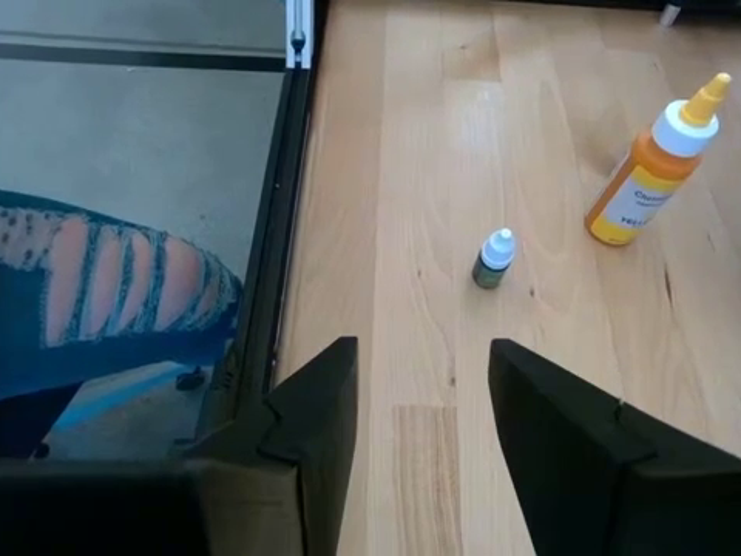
If the robot picked up the small white-capped bottle at pixel (x=491, y=258), which horizontal direction would it need to carry it to reach the orange squeeze bottle at pixel (x=653, y=167)? Answer: right
Which way does the orange squeeze bottle at pixel (x=653, y=167) have to go in the picture to reach the small white-capped bottle at pixel (x=491, y=258)? Up or down? Answer: down
With the gripper camera view in mind, would the orange squeeze bottle at pixel (x=653, y=167) be wider than 7 cm? Yes or no? Answer: no
